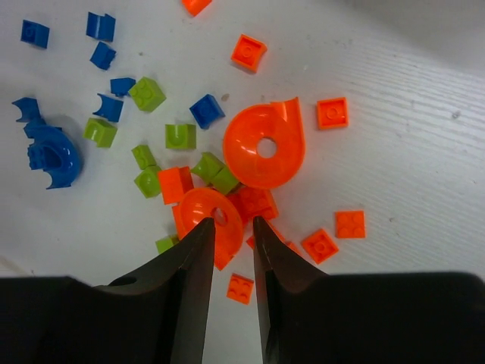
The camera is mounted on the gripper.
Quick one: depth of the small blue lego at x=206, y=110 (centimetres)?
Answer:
Roughly 18.8 cm.
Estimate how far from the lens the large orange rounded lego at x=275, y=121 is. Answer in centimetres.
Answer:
Roughly 16.9 cm.
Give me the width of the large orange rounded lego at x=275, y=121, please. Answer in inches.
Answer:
Roughly 1.8 in.
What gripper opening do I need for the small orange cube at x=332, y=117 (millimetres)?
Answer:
Roughly 16 mm.
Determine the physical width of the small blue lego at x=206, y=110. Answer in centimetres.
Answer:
Roughly 1.8 cm.
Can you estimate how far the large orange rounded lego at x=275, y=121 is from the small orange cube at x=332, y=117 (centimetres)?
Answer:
Roughly 3.2 cm.
